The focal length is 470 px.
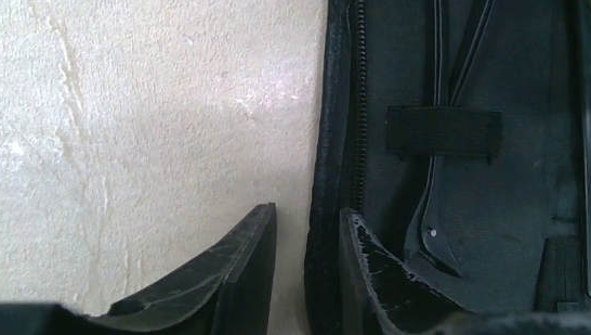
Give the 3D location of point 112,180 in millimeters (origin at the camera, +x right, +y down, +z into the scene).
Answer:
(-55, 4, 145)

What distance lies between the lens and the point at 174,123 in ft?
0.482

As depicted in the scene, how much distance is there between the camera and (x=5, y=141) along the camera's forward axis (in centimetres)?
13.9

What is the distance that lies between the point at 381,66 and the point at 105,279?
4.32 inches

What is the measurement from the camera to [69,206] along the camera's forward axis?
143mm

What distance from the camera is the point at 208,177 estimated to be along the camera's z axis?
150 mm

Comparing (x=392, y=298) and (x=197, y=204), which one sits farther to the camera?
(x=197, y=204)

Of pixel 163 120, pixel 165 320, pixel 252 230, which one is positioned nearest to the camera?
pixel 165 320

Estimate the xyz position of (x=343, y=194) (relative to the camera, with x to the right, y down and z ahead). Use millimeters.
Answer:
(16, 9, 155)

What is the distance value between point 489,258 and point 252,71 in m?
0.105

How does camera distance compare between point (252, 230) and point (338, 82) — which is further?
point (338, 82)

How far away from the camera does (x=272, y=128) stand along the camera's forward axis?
0.502ft

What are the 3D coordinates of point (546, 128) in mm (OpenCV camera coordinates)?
(92, -14, 163)

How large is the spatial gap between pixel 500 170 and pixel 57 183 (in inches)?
5.68

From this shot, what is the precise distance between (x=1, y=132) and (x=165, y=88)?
0.047 m

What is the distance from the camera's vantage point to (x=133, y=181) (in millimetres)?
146

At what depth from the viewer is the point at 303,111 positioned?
0.507ft

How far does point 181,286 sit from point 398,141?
0.094 m

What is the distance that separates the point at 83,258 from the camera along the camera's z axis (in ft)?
0.474

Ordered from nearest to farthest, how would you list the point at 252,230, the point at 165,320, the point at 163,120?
the point at 165,320 < the point at 252,230 < the point at 163,120

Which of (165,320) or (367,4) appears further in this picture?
(367,4)

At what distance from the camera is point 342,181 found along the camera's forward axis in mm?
155

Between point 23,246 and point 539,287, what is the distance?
6.72 inches
